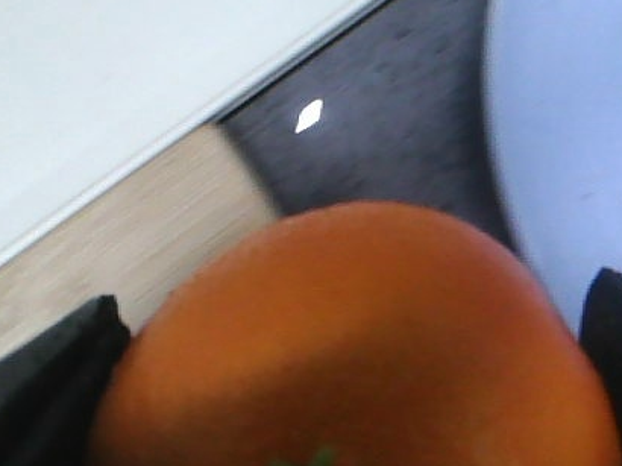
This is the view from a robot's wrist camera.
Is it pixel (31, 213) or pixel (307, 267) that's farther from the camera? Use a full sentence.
When pixel (31, 213) and pixel (307, 267) are compared by camera distance, the farther is pixel (31, 213).
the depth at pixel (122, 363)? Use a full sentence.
The camera sees pixel (122, 363) at a depth of 10.1cm.
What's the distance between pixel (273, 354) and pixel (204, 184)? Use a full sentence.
In the real scene, pixel (273, 354) and pixel (204, 184) are separated by 11.5cm, point to point.
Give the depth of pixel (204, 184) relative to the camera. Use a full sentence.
The camera's distance to pixel (204, 184) comes out to 19.4cm.
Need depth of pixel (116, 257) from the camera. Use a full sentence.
Pixel (116, 257) is at a depth of 19.3cm.
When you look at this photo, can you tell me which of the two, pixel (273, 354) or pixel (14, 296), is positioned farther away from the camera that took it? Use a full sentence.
Of pixel (273, 354) and pixel (14, 296), the more distant from the viewpoint is pixel (14, 296).
